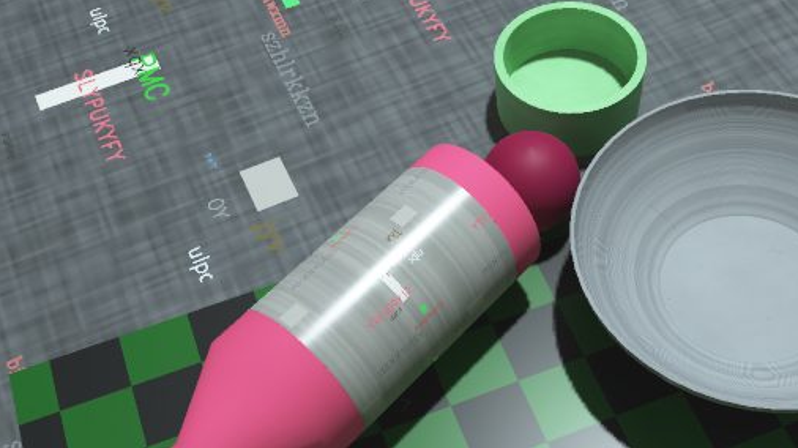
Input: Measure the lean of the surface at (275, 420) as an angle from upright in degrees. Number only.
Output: 44
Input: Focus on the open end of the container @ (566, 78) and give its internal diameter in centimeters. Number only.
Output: 6.0
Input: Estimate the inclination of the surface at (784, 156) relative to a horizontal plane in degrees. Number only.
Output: 40
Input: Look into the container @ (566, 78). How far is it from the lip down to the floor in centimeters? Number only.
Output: 2.5
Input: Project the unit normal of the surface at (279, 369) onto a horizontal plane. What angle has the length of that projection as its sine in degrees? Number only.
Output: 15
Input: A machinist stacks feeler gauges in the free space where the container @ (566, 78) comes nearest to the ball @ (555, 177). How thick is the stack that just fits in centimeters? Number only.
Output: 1.3
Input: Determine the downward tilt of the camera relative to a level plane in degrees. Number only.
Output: 53
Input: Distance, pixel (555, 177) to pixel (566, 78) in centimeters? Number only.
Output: 9.3
